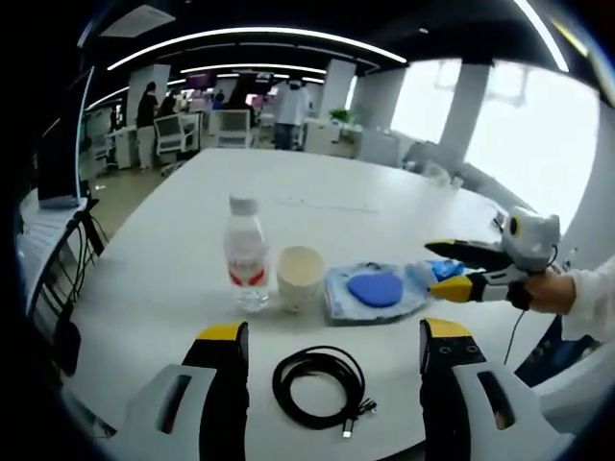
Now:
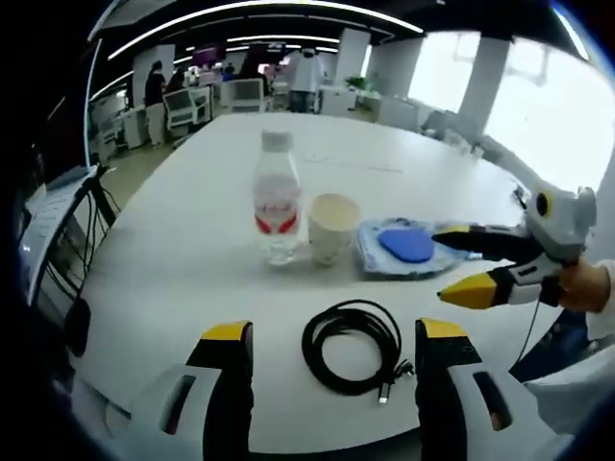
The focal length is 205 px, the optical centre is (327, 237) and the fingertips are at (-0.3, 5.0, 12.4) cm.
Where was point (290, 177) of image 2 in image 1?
[257, 236]
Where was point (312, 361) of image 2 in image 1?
[281, 398]
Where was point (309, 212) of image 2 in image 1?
[277, 266]
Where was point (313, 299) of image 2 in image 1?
[282, 343]
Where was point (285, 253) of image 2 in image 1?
[258, 300]
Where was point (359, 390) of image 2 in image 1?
[325, 425]
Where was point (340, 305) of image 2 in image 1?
[307, 350]
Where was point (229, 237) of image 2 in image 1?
[208, 279]
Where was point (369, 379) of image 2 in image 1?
[334, 416]
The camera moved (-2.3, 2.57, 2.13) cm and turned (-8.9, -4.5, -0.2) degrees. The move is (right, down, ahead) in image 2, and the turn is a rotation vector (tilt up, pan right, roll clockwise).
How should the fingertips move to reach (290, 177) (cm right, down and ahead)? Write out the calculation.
Match in image 1: (257, 236)
Lens distortion: too large to triangulate
Estimated depth ≈ 19.3 cm
Right of the camera ≈ -3.6 cm
Down from the camera ≈ -5.9 cm
From the fingertips = (right, down, depth) − fingertips = (-3.6, -5.9, 19.3) − (-0.3, 5.0, 12.4) = (-3.3, -10.9, 6.9) cm
Between the fingers? no
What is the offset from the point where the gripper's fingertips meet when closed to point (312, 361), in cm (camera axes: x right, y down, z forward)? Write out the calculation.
Match in image 1: (281, 398)
Lens distortion: too large to triangulate
Estimated depth ≈ 18.6 cm
Right of the camera ≈ -1.6 cm
Down from the camera ≈ 13.0 cm
From the fingertips = (right, down, depth) − fingertips = (-1.6, 13.0, 18.6) − (-0.3, 5.0, 12.4) = (-1.3, 8.0, 6.2) cm
Between the fingers? no
